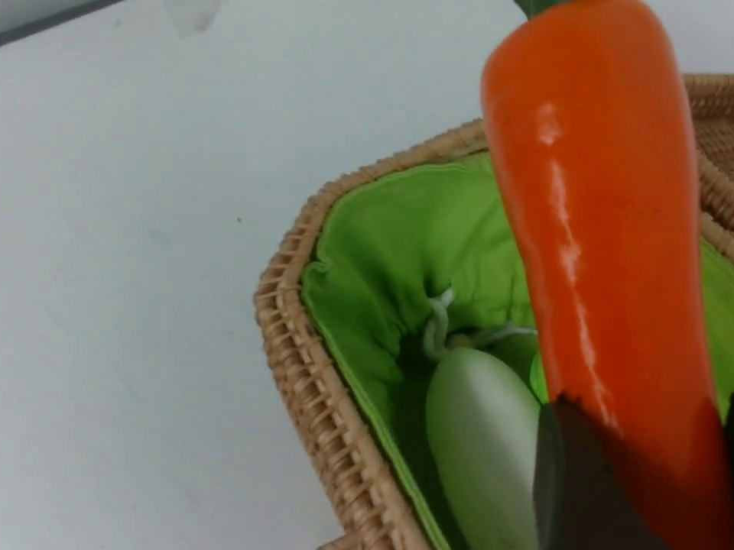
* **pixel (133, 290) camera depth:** 42cm
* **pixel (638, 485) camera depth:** 11cm
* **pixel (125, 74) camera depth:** 54cm
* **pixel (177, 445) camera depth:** 36cm
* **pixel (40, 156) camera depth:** 49cm
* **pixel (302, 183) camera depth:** 45cm
